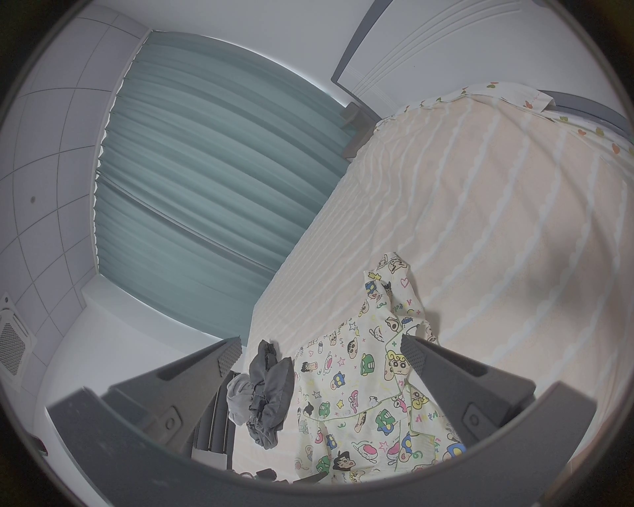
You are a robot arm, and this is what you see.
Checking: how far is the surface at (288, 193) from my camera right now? 1479 millimetres.
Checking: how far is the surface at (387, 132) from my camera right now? 561 millimetres.
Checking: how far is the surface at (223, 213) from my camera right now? 1475 millimetres.
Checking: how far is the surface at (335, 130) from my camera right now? 1277 millimetres.
